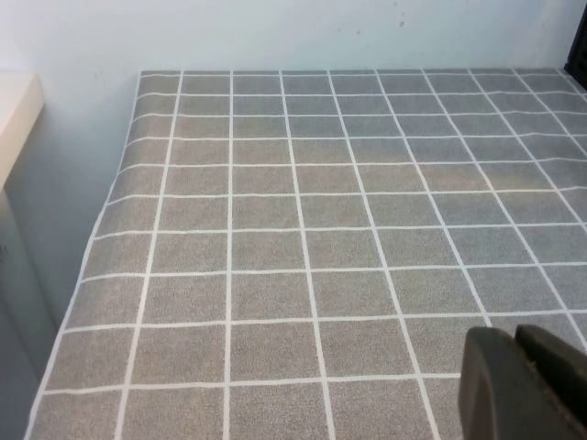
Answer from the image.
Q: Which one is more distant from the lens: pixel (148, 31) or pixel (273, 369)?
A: Pixel (148, 31), by depth.
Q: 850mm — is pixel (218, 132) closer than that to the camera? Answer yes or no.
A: yes
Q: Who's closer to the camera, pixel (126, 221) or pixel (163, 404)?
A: It's pixel (163, 404).
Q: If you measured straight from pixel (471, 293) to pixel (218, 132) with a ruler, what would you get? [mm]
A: That's roughly 276mm.
